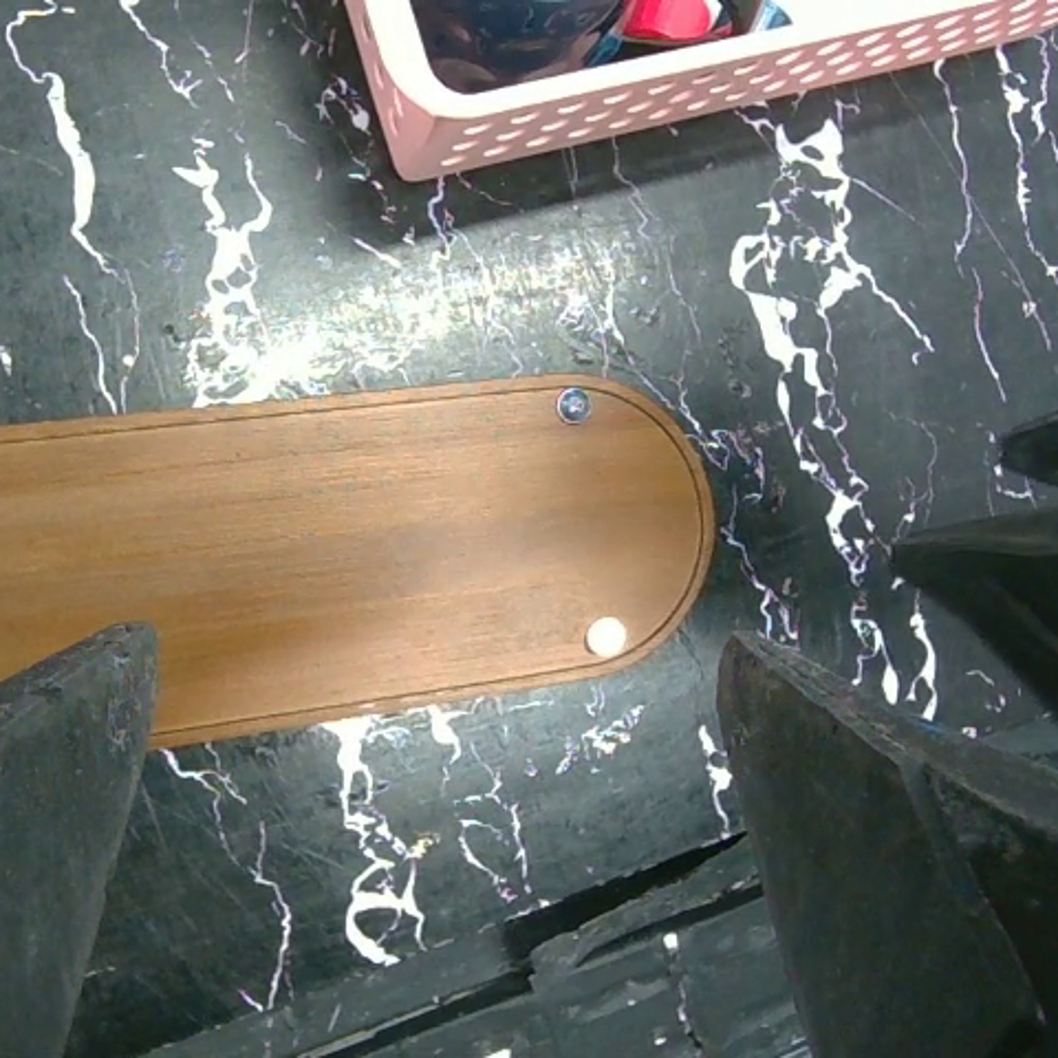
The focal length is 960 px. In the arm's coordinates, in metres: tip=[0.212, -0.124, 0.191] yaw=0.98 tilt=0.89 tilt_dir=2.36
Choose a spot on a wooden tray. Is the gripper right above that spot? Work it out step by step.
Wooden tray: pixel (371, 549)
Going straight down, the gripper lands at: (331, 590)
Offset right in the image: about 0.012 m
Offset up in the image: about 0.013 m
Image right, in the arm's axes = (cos(yaw), sin(yaw)) = (cos(0.98), sin(0.98)) = (0.557, 0.830)
Image up, in the arm's axes = (-sin(yaw), cos(yaw)) = (-0.830, 0.557)
Move = offset right * image right + offset up * image up = 0.012 * (0.557, 0.830) + 0.013 * (-0.830, 0.557) = (-0.004, 0.017) m
Target = tip + move = (0.212, -0.124) + (-0.004, 0.017) = (0.208, -0.107) m
Length of the move = sqrt((-0.004)^2 + 0.017^2) = 0.017 m
Lined up (within 0.02 m)? 0.017 < 0.02, so yes
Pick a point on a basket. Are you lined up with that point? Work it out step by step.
Basket: pixel (455, 131)
Going straight down, the gripper lands at: (331, 590)
Offset right in the image: about 0.030 m
Offset up in the image: about 0.130 m
Image right, in the arm's axes = (cos(yaw), sin(yaw)) = (cos(0.98), sin(0.98)) = (0.557, 0.830)
Image up, in the arm's axes = (-sin(yaw), cos(yaw)) = (-0.830, 0.557)
Move = offset right * image right + offset up * image up = 0.030 * (0.557, 0.830) + 0.130 * (-0.830, 0.557) = (-0.091, 0.097) m
Target = tip + move = (0.212, -0.124) + (-0.091, 0.097) = (0.121, -0.027) m
Length of the move = sqrt((-0.091)^2 + 0.097^2) = 0.133 m
Lined up (within 0.02 m)? 0.133 >= 0.02, so no
